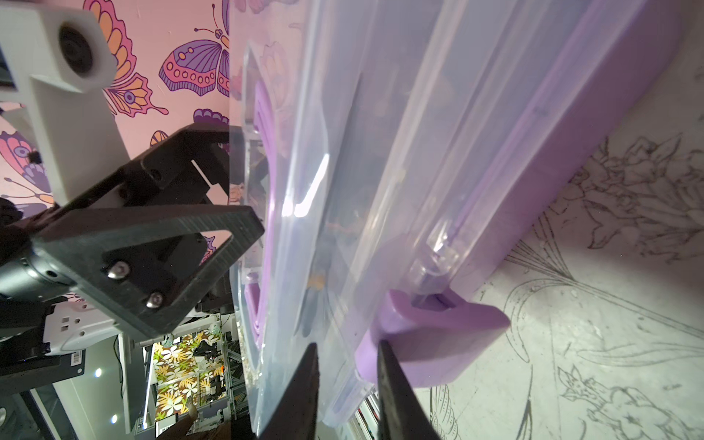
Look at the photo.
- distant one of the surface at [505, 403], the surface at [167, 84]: The surface at [167, 84].
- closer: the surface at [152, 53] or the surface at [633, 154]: The surface at [633, 154].
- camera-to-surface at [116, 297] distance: 11.0 cm.
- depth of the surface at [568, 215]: 11.6 cm.
